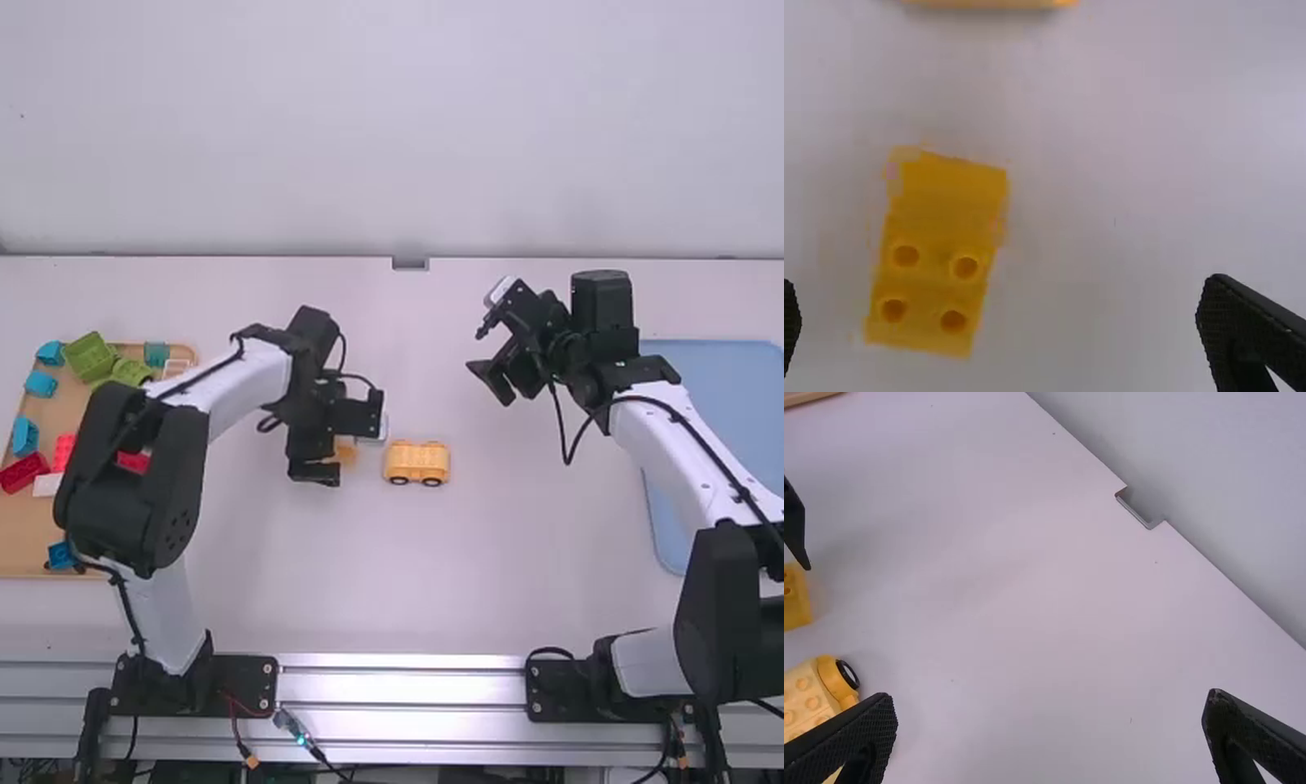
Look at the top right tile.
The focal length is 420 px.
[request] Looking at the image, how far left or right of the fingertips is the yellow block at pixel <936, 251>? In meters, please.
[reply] left by 0.017 meters
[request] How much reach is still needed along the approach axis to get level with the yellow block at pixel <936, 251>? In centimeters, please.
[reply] about 1.6 centimeters
